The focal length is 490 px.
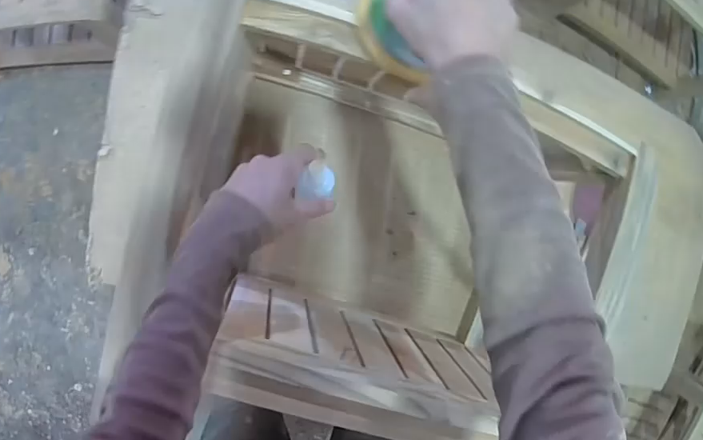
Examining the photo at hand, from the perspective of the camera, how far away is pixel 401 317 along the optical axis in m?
0.747

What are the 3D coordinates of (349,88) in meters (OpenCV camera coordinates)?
(0.003, -0.185, 0.685)

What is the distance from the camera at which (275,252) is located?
0.727 meters

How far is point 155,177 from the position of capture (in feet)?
1.301

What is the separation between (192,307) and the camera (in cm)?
34.1

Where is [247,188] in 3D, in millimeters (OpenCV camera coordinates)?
(-81, -25, 380)

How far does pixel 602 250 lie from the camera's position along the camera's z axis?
487mm

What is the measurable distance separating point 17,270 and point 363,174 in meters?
0.987

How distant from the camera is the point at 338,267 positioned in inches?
29.05

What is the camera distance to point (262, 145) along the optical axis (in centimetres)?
70.5

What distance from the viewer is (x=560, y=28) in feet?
3.890

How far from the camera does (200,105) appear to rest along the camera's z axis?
1.322 ft

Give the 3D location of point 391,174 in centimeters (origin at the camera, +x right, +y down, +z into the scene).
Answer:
(6.2, -6.8, 74.4)
